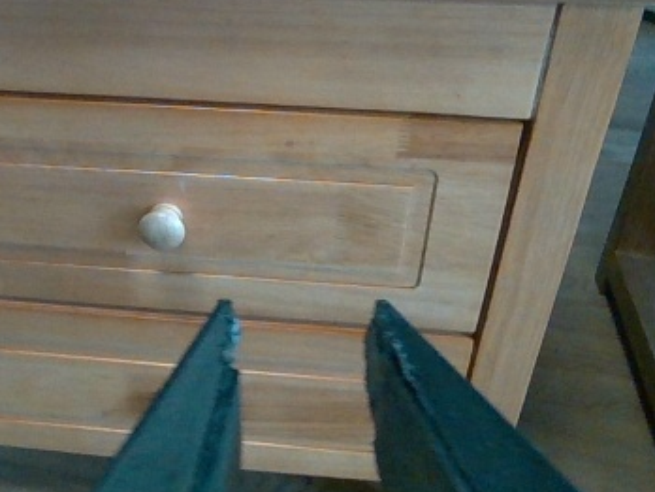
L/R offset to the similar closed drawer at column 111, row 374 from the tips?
3.3 inches left
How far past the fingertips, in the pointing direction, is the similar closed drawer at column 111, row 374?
11.1 inches
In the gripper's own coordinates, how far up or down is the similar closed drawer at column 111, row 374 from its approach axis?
12.3 inches down
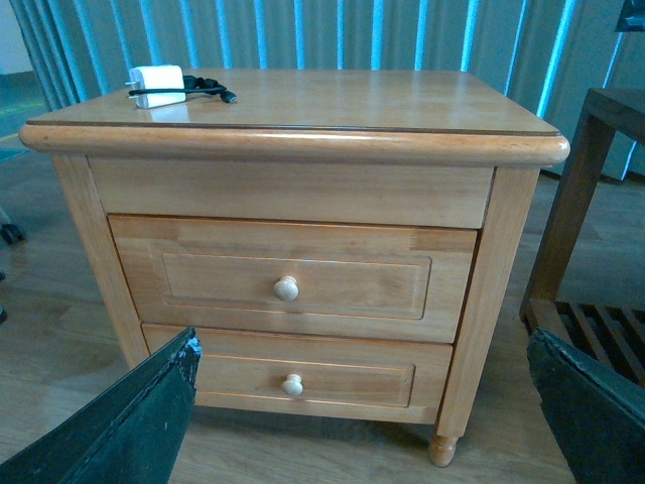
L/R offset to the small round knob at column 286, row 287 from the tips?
1.8 inches left
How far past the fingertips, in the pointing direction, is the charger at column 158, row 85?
13.5 inches
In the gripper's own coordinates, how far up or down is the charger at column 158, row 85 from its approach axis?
0.4 inches up
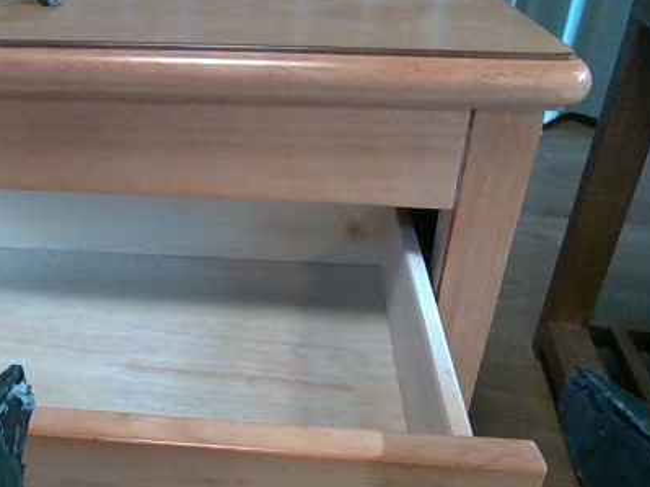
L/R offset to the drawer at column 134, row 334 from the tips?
3.0 inches left
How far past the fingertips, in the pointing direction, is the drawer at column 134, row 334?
11.0 inches
